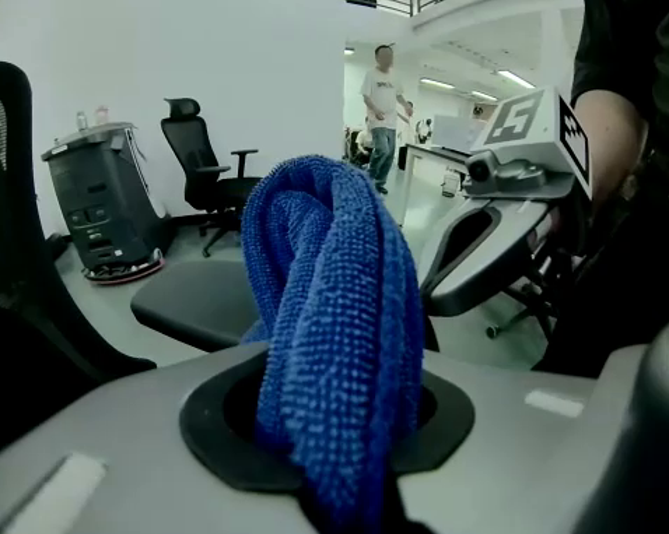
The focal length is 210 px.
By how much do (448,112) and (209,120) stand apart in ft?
19.916

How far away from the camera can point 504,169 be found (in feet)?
0.440

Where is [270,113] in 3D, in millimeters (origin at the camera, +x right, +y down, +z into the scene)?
(-512, -1234, 1381)

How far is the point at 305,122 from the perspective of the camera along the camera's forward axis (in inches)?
59.46

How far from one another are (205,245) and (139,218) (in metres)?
0.552

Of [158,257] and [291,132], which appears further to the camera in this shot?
[291,132]

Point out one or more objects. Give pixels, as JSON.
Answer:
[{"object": "person", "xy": [382, 109]}, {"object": "black cart", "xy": [97, 207]}]

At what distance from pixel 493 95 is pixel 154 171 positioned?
746.2 cm

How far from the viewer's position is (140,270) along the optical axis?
1.134m

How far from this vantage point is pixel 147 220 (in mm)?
1156

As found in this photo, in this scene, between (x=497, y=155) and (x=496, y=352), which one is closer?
(x=497, y=155)

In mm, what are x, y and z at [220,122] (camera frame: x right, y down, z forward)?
(-910, -1135, 1290)

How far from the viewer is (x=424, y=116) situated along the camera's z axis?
440.3 centimetres

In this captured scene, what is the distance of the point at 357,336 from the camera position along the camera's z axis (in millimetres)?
70

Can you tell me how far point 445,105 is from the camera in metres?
4.307

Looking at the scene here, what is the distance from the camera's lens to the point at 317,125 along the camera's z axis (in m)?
1.553

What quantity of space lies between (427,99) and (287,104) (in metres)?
4.878

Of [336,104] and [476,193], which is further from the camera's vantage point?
[336,104]
